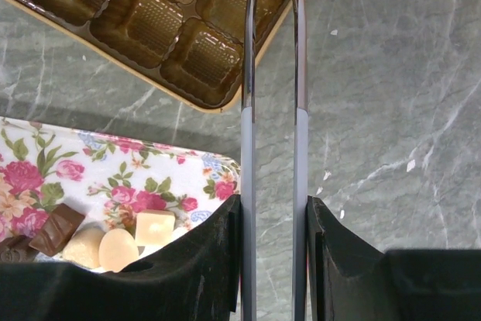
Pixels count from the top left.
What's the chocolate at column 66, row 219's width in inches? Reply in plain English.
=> That'd be about 0.8 inches.
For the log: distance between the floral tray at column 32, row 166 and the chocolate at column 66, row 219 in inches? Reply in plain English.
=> About 1.8 inches.
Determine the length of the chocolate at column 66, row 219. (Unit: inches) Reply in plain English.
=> I'd put the chocolate at column 66, row 219 at 1.4 inches.
